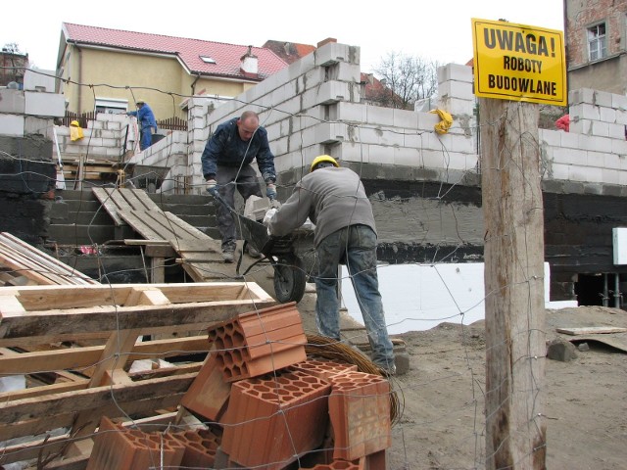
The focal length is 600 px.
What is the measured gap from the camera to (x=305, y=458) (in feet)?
9.04

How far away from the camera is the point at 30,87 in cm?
618

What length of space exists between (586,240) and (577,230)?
0.25 m

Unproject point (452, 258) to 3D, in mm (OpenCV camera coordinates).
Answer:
(1833, 305, 7977)

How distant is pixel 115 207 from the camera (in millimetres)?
8109

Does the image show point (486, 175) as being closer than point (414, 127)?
Yes

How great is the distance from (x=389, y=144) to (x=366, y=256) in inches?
116

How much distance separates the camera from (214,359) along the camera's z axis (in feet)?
9.70

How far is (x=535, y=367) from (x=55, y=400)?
7.59 feet

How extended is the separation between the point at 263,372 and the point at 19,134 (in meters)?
4.62

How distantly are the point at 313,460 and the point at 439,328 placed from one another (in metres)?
4.84

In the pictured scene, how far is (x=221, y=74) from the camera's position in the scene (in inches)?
1140

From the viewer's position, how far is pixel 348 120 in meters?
7.03

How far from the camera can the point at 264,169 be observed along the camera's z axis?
668 cm

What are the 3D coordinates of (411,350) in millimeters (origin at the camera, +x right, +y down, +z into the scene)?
(1029, 1203, 6301)

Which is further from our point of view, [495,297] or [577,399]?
[577,399]

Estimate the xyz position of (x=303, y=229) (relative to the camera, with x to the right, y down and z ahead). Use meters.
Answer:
(-0.09, -0.05, 5.41)

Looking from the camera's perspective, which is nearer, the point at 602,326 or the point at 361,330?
the point at 361,330

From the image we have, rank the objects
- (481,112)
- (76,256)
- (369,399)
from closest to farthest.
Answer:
(369,399)
(481,112)
(76,256)

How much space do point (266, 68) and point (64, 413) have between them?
1232 inches

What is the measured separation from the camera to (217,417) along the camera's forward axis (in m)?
2.87

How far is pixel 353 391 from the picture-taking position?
105 inches

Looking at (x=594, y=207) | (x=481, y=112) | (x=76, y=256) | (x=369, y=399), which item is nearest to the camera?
(x=369, y=399)
